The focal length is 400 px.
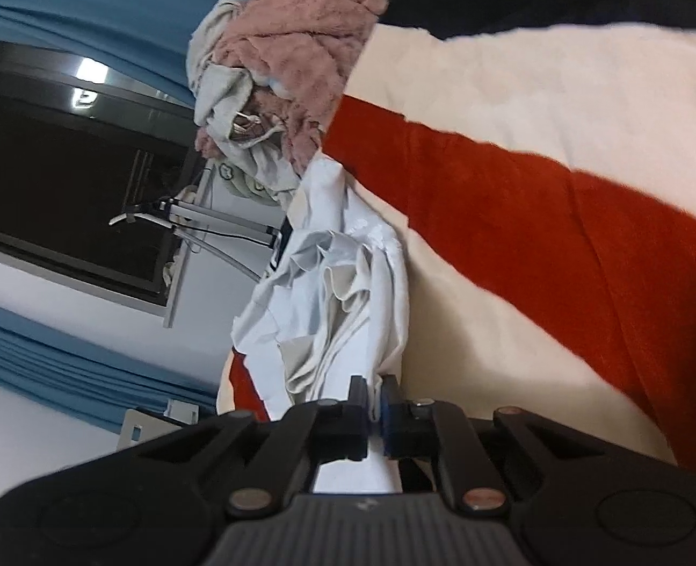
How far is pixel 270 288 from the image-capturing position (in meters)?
0.489

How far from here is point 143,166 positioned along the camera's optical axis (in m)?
1.641

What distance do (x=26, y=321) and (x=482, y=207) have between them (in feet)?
7.425

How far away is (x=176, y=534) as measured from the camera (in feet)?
0.146

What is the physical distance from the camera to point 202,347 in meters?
1.925

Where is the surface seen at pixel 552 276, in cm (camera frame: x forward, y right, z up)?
(17.9, 10.1, 0.4)

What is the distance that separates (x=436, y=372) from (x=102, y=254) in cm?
197.5

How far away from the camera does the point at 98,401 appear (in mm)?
1760

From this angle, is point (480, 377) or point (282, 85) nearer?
point (480, 377)

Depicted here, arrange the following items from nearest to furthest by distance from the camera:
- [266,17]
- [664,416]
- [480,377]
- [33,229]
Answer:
1. [664,416]
2. [480,377]
3. [266,17]
4. [33,229]

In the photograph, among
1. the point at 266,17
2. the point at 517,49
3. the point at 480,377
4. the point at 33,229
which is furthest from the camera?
the point at 33,229

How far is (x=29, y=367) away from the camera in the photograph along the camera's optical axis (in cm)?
160.6

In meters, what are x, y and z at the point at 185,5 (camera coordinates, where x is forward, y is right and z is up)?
(1.222, -0.673, 1.117)

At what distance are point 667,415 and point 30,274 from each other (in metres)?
2.284

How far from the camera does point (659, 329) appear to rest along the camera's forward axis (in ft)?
0.390

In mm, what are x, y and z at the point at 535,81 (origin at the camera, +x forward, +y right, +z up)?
(230, 129, 141)

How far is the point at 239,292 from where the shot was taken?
72.44 inches

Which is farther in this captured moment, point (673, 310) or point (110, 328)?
point (110, 328)

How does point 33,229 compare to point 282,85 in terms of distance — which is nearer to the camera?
point 282,85

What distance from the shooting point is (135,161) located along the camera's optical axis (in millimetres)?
1619

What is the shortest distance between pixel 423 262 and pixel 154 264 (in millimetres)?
1838

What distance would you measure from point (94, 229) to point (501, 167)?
1.980 m

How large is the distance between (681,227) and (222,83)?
119.6 cm
